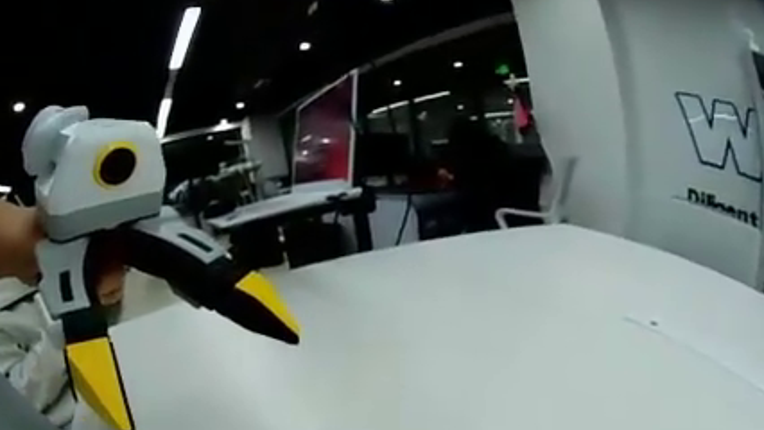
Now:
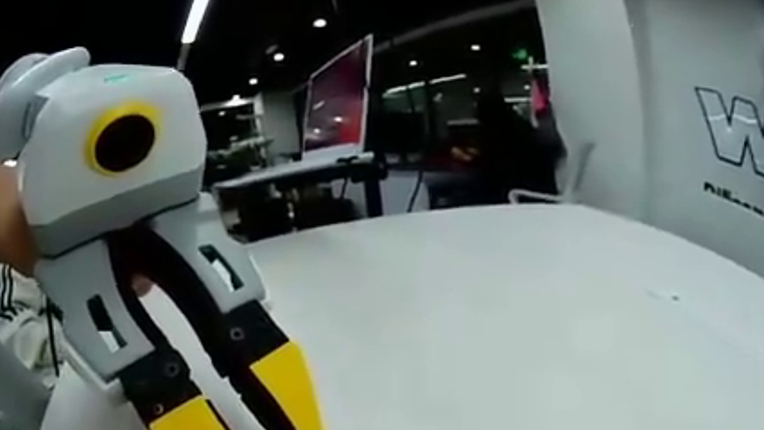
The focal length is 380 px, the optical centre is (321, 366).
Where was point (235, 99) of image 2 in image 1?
[223, 124]
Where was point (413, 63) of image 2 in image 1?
[397, 83]
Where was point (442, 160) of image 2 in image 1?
[429, 181]
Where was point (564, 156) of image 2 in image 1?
[548, 172]
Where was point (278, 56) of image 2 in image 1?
[265, 80]
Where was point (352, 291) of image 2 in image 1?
[346, 333]
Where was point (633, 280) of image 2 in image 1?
[615, 304]
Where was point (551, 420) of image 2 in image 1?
out of view
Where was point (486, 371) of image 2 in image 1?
[471, 411]
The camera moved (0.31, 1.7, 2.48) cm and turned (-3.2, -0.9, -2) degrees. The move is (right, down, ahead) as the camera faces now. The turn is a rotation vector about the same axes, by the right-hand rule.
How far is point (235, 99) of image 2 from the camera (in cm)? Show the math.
Same point in image 1: (223, 124)
Lens distortion: too large to triangulate
Estimated depth: about 354.6 cm
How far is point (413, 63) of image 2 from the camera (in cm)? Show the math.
Same point in image 1: (397, 83)
Lens distortion: too large to triangulate
Estimated depth: about 280.0 cm
